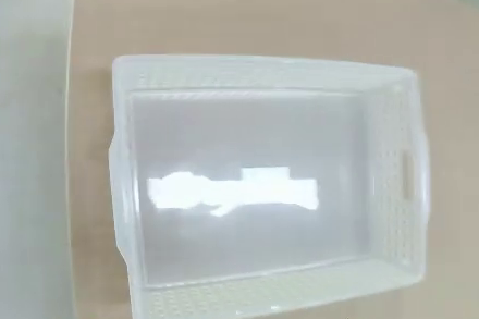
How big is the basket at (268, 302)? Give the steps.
Real size ~ 21.2 cm
Edge pixels: (269, 57), (269, 314)
Apparent size = 314 - 57 = 257 px
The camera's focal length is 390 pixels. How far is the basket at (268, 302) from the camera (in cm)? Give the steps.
Depth = focal length * real size / apparent size = 390 * 21.2 / 257 = 32.2 cm
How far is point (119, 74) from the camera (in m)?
0.271
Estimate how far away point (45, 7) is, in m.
0.965
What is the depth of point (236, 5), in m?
0.361
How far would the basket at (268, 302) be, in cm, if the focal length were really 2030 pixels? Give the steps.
Depth = focal length * real size / apparent size = 2030 * 21.2 / 257 = 167.5 cm
